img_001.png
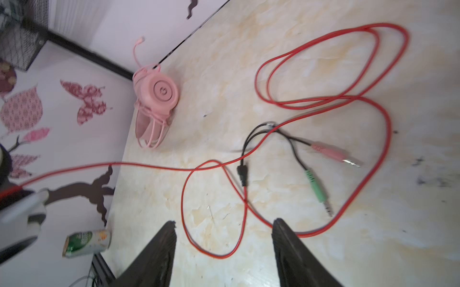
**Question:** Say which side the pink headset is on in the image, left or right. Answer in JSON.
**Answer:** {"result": "left"}

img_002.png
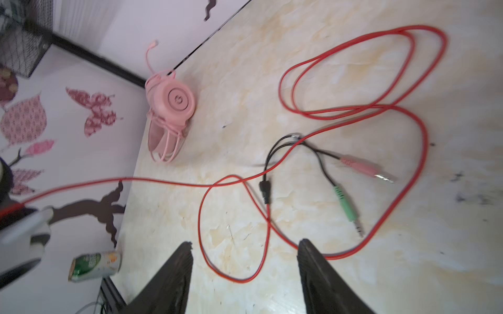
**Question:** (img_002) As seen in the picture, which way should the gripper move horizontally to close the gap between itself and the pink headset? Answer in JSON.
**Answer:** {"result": "left"}

